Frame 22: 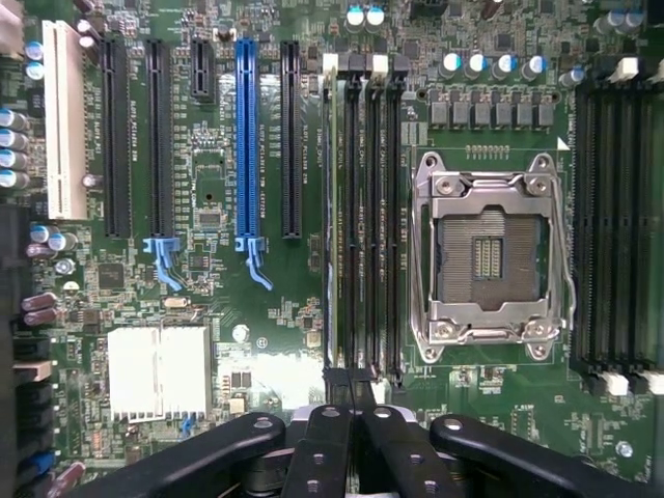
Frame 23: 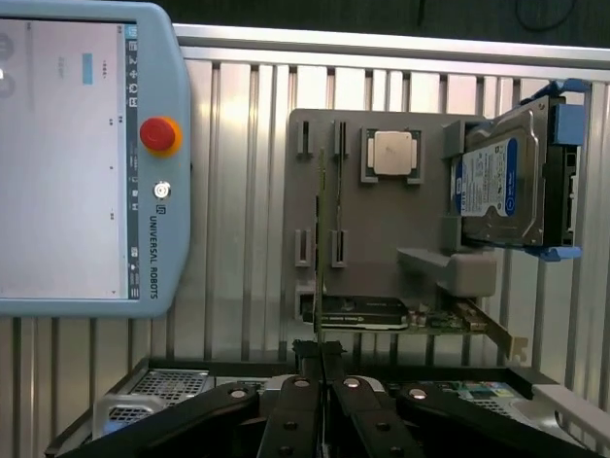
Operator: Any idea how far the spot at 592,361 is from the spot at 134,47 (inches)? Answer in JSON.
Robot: {"estimate_in": 22.8}
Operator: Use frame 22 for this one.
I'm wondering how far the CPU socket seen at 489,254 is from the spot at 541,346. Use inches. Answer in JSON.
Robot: {"estimate_in": 2.1}
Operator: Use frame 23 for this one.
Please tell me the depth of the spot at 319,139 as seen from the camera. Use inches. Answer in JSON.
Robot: {"estimate_in": 15.5}
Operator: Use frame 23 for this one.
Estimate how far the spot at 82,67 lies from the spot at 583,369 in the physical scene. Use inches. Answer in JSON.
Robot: {"estimate_in": 23.9}
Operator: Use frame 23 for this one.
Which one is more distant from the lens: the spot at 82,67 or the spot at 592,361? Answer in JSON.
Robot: {"estimate": "spot at 592,361"}
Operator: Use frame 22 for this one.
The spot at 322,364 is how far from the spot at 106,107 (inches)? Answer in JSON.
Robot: {"estimate_in": 6.2}
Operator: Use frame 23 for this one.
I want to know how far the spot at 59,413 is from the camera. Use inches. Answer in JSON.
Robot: {"estimate_in": 15.6}
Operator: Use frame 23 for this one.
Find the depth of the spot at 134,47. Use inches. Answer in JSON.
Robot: {"estimate_in": 14.0}
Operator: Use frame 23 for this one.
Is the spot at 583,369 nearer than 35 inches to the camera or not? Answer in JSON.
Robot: {"estimate": true}
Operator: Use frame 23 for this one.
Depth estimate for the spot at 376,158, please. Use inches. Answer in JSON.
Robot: {"estimate_in": 15.1}
